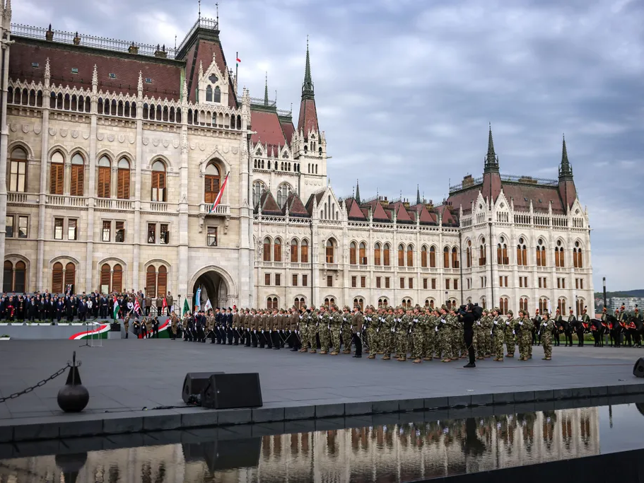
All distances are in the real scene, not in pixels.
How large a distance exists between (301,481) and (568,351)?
23345mm

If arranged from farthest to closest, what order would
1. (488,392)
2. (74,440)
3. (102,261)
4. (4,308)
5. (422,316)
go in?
(102,261) > (4,308) > (422,316) > (488,392) > (74,440)

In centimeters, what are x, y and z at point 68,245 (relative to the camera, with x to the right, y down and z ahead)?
(-1588, 22, 4286)

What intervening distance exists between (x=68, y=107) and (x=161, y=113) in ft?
19.4

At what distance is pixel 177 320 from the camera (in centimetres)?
4059

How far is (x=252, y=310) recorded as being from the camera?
32774mm

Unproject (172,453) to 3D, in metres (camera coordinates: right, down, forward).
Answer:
(-1.79, 2.53, 8.13)

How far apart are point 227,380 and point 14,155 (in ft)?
122

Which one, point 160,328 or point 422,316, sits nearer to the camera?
point 422,316

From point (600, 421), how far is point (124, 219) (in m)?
38.4

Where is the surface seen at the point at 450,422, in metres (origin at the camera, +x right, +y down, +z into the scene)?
(1.99, 2.80, 10.51)

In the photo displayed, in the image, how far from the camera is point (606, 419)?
35.1ft

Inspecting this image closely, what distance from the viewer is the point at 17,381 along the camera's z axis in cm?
1370

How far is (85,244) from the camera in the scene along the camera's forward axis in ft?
142

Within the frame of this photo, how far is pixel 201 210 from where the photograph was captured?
45775 mm

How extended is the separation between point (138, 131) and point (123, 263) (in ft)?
28.9

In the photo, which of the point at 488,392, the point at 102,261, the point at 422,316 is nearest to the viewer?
the point at 488,392

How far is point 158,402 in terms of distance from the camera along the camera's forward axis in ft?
36.0

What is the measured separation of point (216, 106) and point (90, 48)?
9.82 metres

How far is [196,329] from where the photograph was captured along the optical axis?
117 ft

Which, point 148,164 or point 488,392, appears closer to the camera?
point 488,392

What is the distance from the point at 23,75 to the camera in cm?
4451

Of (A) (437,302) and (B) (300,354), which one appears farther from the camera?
(A) (437,302)
